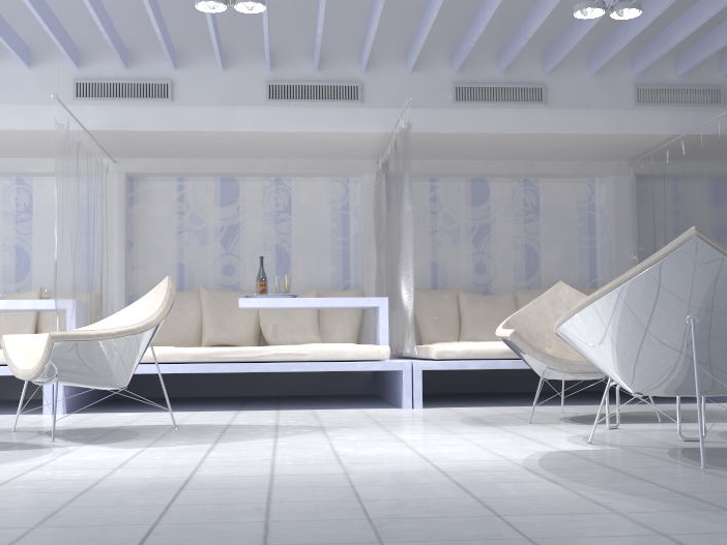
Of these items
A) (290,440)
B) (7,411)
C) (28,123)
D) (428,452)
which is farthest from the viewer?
(28,123)

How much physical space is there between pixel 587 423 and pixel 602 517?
101 inches

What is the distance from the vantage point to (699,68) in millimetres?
7162

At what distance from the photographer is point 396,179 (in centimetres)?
640

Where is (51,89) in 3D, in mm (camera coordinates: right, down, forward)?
(-2279, -1337, 6722)

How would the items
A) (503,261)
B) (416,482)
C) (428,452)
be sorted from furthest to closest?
(503,261), (428,452), (416,482)

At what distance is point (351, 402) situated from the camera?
6.49 m

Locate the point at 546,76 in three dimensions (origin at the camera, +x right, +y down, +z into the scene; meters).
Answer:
(1.39, -1.50, 7.05)

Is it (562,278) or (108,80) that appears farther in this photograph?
(562,278)

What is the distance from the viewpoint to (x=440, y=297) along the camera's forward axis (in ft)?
25.6

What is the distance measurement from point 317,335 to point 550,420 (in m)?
3.05

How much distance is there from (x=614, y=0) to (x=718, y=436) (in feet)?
9.58

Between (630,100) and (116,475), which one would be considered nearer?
(116,475)

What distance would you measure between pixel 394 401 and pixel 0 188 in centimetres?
399

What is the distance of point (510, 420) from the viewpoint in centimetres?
477

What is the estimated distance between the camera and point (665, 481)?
2563 millimetres

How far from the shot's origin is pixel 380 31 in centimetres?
697

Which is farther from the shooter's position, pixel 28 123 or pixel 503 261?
pixel 503 261

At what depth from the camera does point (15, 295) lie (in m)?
7.50

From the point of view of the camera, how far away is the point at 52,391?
18.2 ft

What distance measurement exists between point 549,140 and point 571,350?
105 inches

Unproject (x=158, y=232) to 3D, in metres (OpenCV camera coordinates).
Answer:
(-1.76, -0.35, 7.89)

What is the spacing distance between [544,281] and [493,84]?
2.00m
